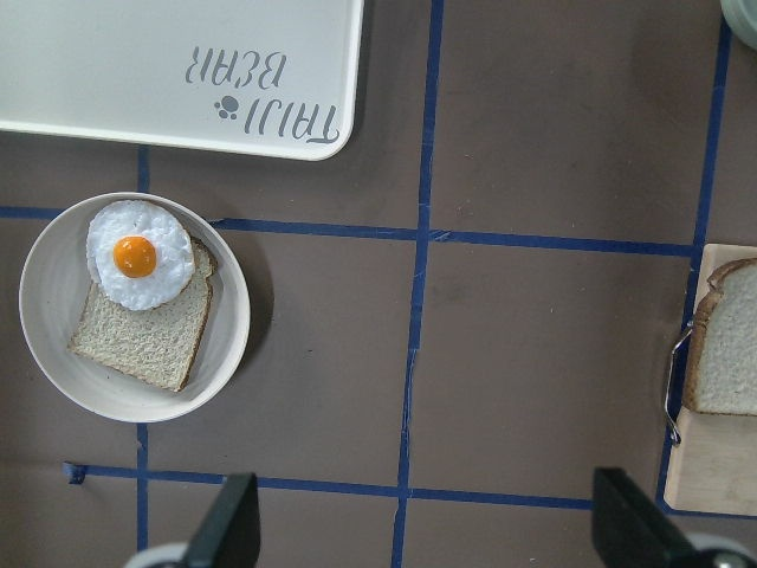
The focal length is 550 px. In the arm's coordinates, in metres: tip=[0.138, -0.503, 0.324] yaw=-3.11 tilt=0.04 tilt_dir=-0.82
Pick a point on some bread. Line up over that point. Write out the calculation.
Bread: at (722, 367)
Where the gripper would land: (405, 319)
Gap right in the image ≈ 0.265 m
Gap up in the image ≈ -0.041 m
Image right, in the arm's axes = (cos(yaw), sin(yaw)) = (cos(-3.11), sin(-3.11)) = (-1.000, -0.032)
Image up, in the arm's axes = (-sin(yaw), cos(yaw)) = (0.032, -1.000)
Move = gap right × image right + gap up × image up = 0.265 × (-1.000, -0.032) + (-0.041) × (0.032, -1.000) = (-0.266, 0.033) m
Goal = tip + move = (0.138, -0.503) + (-0.266, 0.033) = (-0.128, -0.470) m
Length of the move = √((-0.266)² + 0.033²) = 0.268 m
Lined up before the move (within 0.02 m)? 0.268 ≥ 0.02, so no
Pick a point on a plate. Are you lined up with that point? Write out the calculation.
Plate: at (53, 289)
Where the gripper would land: (405, 319)
Gap right in the image ≈ -0.306 m
Gap up in the image ≈ 0.035 m
Image right, in the arm's axes = (cos(yaw), sin(yaw)) = (cos(-3.11), sin(-3.11)) = (-1.000, -0.032)
Image up, in the arm's axes = (-sin(yaw), cos(yaw)) = (0.032, -1.000)
Move = gap right × image right + gap up × image up = -0.306 × (-1.000, -0.032) + 0.035 × (0.032, -1.000) = (0.307, -0.025) m
Goal = tip + move = (0.138, -0.503) + (0.307, -0.025) = (0.445, -0.528) m
Length of the move = √(0.307² + (-0.025)²) = 0.308 m
Lined up (within 0.02 m)? 0.308 ≥ 0.02, so no
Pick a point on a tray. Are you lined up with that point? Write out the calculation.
Tray: at (234, 76)
Where the gripper would land: (405, 319)
Gap right in the image ≈ -0.139 m
Gap up in the image ≈ 0.211 m
Image right, in the arm's axes = (cos(yaw), sin(yaw)) = (cos(-3.11), sin(-3.11)) = (-1.000, -0.032)
Image up, in the arm's axes = (-sin(yaw), cos(yaw)) = (0.032, -1.000)
Move = gap right × image right + gap up × image up = -0.139 × (-1.000, -0.032) + 0.211 × (0.032, -1.000) = (0.146, -0.207) m
Goal = tip + move = (0.138, -0.503) + (0.146, -0.207) = (0.284, -0.710) m
Length of the move = √(0.146² + (-0.207)²) = 0.253 m
Lined up (within 0.02 m)? 0.253 ≥ 0.02, so no
